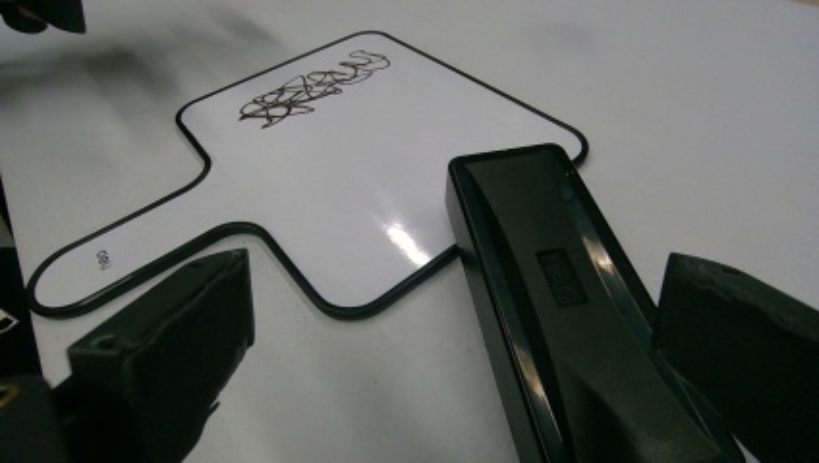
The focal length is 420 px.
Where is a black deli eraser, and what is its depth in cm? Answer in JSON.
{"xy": [601, 406], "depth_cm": 10.9}
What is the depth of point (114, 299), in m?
0.177
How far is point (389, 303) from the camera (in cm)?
16.4
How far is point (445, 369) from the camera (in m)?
0.148
